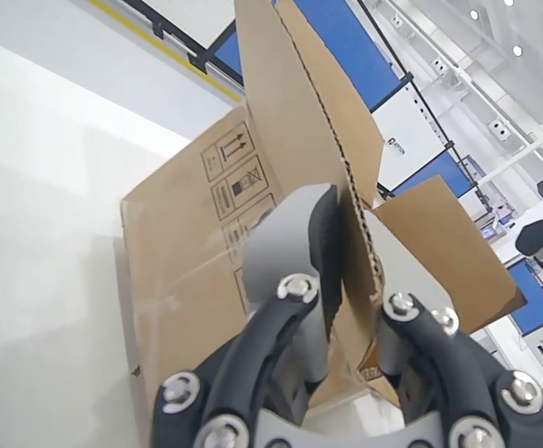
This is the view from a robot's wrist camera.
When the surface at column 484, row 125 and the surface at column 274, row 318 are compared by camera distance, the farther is the surface at column 484, row 125.
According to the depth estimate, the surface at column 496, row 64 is 6.34 m from the camera.
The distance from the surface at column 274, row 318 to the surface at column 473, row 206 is 6.42 m.
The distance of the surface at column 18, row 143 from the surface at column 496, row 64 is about 8.46 m.
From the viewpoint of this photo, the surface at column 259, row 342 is 0.08 m away.
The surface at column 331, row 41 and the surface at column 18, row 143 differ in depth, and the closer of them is the surface at column 18, row 143.
